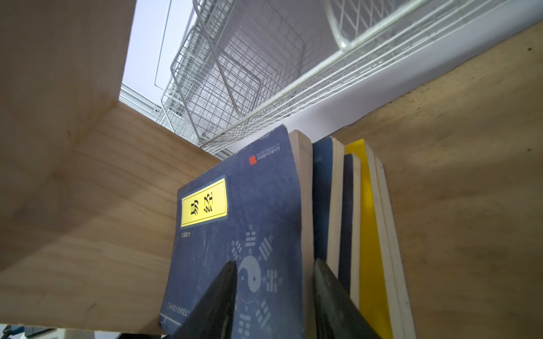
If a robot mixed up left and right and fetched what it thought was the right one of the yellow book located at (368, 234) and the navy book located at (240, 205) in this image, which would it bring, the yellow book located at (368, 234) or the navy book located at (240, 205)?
The navy book

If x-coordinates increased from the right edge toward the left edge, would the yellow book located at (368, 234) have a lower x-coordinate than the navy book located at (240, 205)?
Yes

